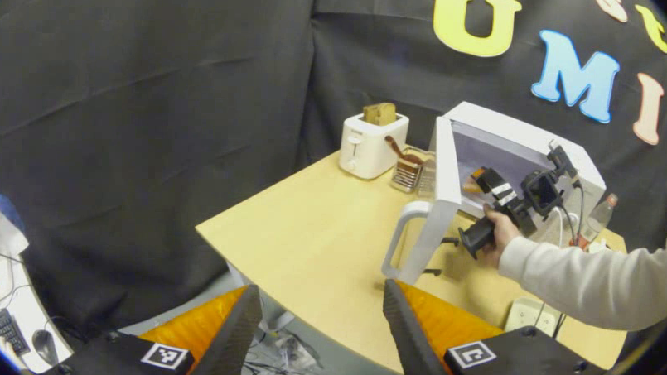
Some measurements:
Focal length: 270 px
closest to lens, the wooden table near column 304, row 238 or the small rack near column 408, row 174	the wooden table
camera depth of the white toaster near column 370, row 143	70.9 centimeters
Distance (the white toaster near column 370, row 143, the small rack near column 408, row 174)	14.6 centimeters
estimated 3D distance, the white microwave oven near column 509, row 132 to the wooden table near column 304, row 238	56.2 centimeters
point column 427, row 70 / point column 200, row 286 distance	144.3 centimeters
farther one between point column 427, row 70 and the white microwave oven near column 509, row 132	point column 427, row 70
